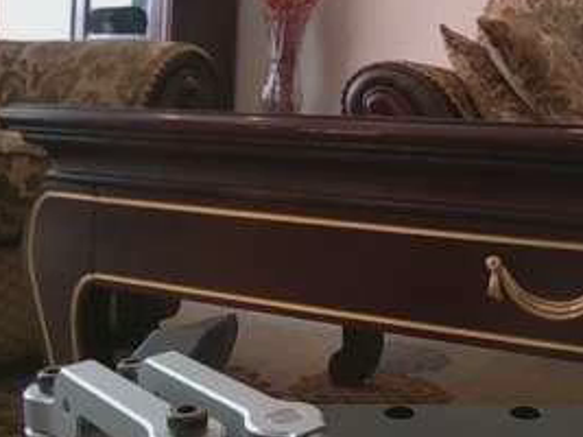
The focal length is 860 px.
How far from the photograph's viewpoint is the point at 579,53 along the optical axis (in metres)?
2.410

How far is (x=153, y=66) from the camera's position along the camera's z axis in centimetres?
185.3

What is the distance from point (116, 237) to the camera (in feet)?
3.396

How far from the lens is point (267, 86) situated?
3.174 m

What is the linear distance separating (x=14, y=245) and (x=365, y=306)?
37.52 inches

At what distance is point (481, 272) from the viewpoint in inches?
31.13

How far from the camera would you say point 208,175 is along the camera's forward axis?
37.39 inches

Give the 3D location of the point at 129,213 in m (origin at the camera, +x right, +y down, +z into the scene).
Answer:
(-0.183, -0.009, 1.021)

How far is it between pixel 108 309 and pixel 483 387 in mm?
887

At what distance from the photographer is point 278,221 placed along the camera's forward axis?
35.79 inches

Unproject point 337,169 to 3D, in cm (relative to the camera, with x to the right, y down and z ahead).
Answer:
(4.7, -5.0, 85.6)

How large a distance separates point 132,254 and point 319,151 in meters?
0.292

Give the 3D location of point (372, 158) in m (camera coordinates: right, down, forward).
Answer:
(0.079, -0.059, 0.821)

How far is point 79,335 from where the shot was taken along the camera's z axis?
1091 millimetres

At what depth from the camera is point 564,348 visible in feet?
2.457
